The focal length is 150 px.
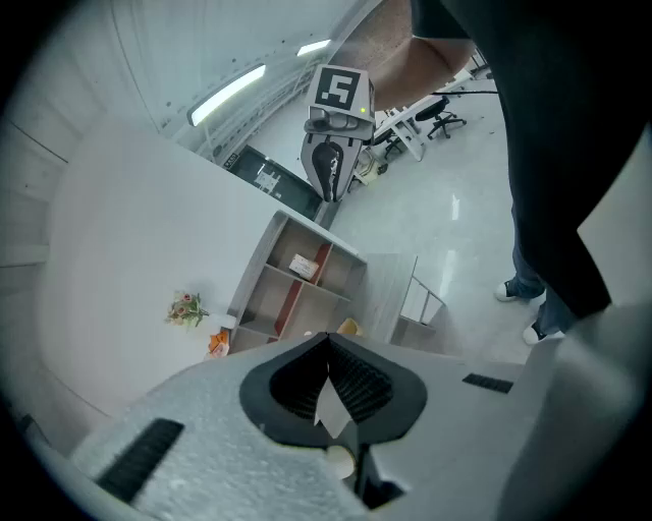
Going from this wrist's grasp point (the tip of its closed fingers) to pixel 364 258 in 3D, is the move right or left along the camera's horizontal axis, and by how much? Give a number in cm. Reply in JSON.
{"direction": "right", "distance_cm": 23.5}

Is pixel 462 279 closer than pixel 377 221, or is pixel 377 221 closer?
pixel 462 279

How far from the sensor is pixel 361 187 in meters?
3.077

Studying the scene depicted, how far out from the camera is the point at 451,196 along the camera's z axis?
1.323 m

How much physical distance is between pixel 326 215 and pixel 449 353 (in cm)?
325.7

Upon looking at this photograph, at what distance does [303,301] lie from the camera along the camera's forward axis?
0.879 m

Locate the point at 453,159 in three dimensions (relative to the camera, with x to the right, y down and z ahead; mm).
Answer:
(1645, -1293, 1430)

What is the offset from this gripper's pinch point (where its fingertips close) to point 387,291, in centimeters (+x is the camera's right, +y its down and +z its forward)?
(29.4, 10.7, 60.7)

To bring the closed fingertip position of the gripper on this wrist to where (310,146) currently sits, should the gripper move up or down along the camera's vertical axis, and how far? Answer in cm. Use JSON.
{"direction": "up", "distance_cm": 23.2}

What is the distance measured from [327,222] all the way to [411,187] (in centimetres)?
196.2

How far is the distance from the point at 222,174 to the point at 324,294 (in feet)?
2.951

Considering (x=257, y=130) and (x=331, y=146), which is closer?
(x=331, y=146)

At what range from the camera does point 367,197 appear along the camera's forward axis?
106.91 inches

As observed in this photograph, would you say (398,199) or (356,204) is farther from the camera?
(356,204)

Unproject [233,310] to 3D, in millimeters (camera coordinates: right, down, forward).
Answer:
(-469, 264, 691)

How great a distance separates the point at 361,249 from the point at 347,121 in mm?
2075

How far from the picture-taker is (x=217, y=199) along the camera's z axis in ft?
2.128

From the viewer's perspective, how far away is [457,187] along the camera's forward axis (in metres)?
1.290

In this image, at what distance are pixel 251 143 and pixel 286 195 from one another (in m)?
1.581

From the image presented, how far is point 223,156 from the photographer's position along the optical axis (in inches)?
98.34

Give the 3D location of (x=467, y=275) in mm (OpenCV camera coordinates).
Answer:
(1108, 128, 958)

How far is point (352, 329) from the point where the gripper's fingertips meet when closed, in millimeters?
751

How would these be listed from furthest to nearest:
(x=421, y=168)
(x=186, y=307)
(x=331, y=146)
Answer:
(x=421, y=168) → (x=186, y=307) → (x=331, y=146)

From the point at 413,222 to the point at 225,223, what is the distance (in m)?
1.828

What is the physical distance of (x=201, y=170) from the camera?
0.596 meters

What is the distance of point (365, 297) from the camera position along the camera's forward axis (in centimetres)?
81.8

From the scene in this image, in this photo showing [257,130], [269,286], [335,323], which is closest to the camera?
[269,286]
